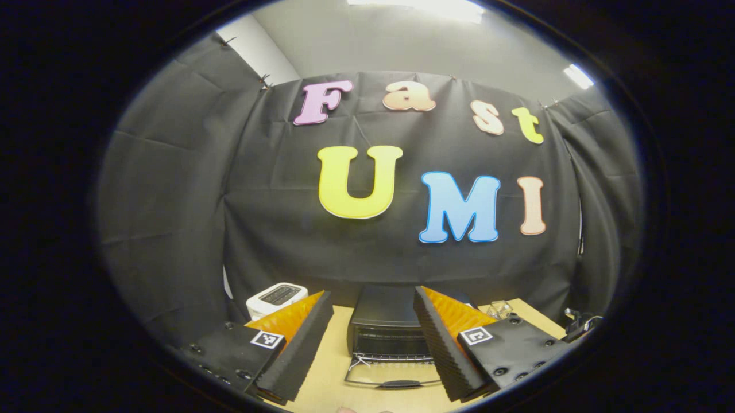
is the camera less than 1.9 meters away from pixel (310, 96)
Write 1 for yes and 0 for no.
1

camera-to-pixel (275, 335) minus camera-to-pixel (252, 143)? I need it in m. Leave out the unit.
-0.720

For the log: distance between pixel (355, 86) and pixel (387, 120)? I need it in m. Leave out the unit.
0.348

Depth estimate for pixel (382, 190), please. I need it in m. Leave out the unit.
0.710

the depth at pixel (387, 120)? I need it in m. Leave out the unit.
0.745

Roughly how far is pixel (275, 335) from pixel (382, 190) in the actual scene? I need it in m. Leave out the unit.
0.673

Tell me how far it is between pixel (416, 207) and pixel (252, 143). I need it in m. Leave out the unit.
0.907

